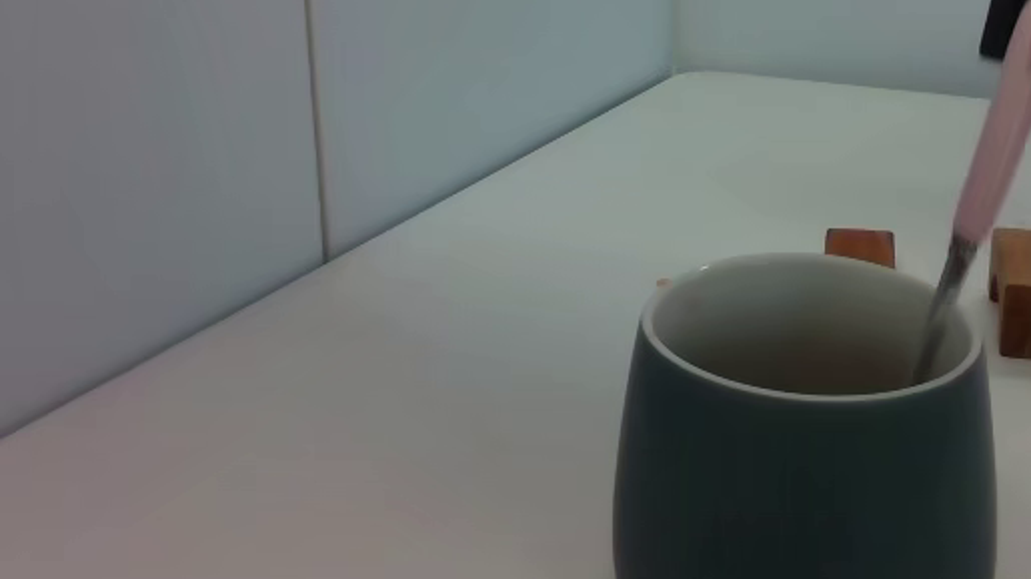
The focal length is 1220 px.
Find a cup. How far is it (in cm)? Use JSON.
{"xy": [801, 465], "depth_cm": 24.4}
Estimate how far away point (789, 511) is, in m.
0.246
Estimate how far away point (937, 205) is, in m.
0.610
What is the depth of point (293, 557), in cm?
34.5
